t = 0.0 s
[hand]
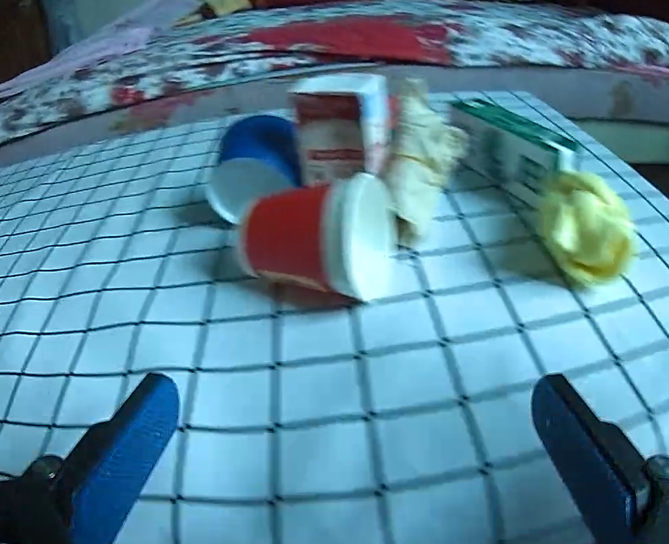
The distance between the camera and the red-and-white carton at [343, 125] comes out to 24.3 cm.
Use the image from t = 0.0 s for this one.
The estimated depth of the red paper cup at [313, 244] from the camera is 21.5 cm.
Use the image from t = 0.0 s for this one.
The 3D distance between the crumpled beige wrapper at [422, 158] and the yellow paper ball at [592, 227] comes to 11.9 cm.
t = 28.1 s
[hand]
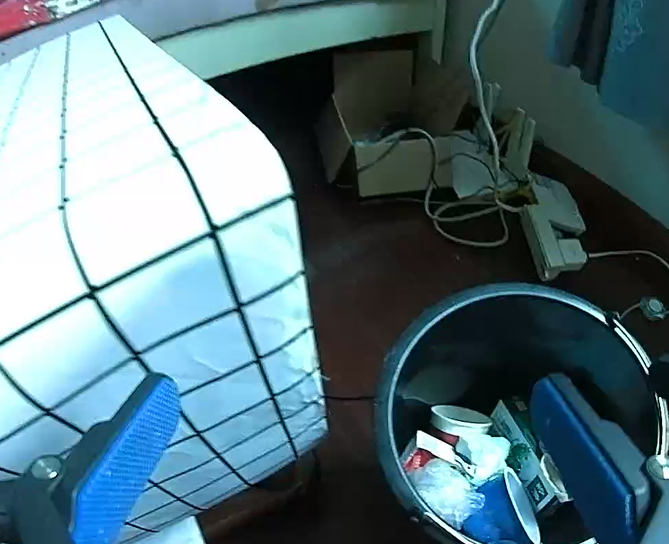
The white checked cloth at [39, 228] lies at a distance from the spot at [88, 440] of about 8.3 cm.
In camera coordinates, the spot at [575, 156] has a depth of 75.8 cm.
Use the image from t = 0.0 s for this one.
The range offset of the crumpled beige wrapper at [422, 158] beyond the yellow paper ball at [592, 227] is 5.9 cm.
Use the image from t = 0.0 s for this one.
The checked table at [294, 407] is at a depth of 19.6 cm.
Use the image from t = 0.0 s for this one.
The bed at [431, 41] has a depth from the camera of 56.9 cm.
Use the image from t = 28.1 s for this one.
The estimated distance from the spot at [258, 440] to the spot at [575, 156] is 82.7 cm.
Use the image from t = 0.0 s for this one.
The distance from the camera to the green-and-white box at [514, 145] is 29.5 cm.
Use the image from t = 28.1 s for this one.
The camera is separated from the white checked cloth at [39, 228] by 12.2 cm.
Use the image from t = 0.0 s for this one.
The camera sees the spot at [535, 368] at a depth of 19.4 cm.
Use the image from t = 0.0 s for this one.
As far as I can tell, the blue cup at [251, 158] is 27.4 cm from the camera.
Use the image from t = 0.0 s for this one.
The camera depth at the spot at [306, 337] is 23.1 cm.
